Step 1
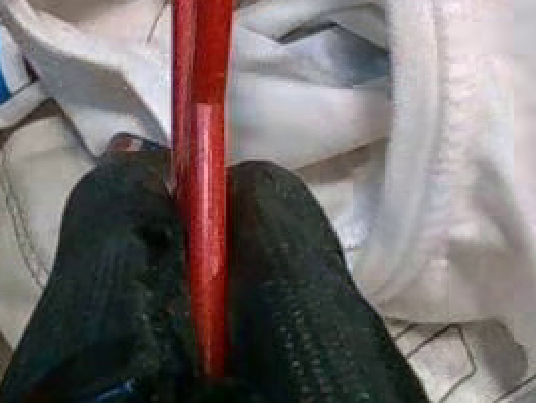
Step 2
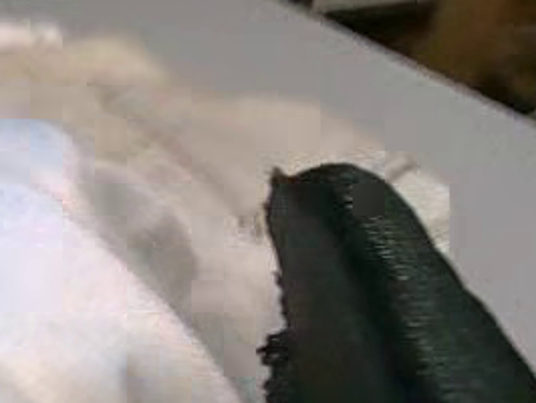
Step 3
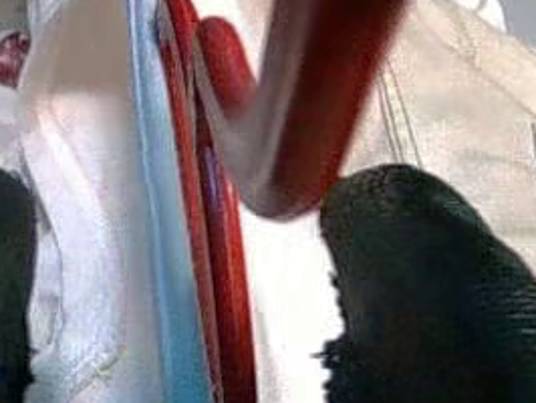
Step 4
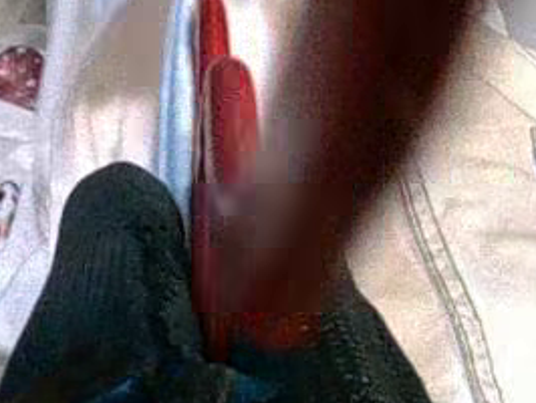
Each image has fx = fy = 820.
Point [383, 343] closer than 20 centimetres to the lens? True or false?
True
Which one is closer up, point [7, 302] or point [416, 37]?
Point [416, 37]
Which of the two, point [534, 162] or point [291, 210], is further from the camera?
Point [534, 162]
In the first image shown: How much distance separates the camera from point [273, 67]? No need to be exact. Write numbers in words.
Twenty-five centimetres
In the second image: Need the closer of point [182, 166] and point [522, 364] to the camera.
Point [522, 364]
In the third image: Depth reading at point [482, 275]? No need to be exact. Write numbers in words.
Eight centimetres
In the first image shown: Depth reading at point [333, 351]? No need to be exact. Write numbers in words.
Six centimetres
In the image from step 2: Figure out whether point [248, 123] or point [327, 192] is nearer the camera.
Point [327, 192]
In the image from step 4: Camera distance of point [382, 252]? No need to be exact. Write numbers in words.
Thirty-five centimetres
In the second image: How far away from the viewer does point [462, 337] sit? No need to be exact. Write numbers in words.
Seven centimetres
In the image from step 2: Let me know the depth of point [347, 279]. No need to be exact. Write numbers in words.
Eight centimetres
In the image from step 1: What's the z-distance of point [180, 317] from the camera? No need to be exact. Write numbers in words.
Seven centimetres
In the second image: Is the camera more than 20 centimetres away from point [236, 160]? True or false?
True
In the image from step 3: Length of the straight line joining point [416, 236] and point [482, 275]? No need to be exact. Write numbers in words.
One centimetre
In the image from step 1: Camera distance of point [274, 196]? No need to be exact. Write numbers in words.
Eight centimetres
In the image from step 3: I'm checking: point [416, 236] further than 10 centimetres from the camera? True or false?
False
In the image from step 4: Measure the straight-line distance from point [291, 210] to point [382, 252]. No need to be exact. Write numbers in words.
Twenty-seven centimetres
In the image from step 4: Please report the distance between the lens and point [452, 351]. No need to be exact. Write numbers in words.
Thirty-two centimetres
